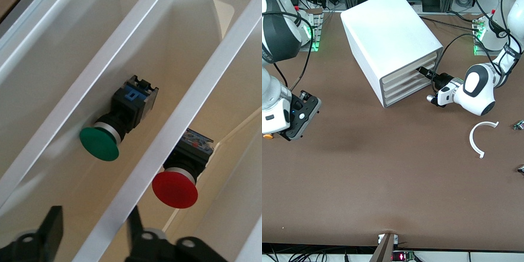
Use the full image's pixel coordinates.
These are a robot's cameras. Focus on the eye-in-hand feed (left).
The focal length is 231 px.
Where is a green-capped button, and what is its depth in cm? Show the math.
Pixel: (99, 143)
Endpoints: (81, 130), (118, 155)
Size in pixels = √((118 - 81)² + (155 - 130)²) = 45 px
Real size ≈ 3.6 cm
Distance from the camera = focal length · real size / size in pixels = 231 · 3.6 / 45 = 18.5 cm
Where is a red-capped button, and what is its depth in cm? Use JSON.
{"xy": [175, 188], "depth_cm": 19.4}
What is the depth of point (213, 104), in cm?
30.3
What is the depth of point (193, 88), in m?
0.143
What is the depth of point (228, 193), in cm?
18.4
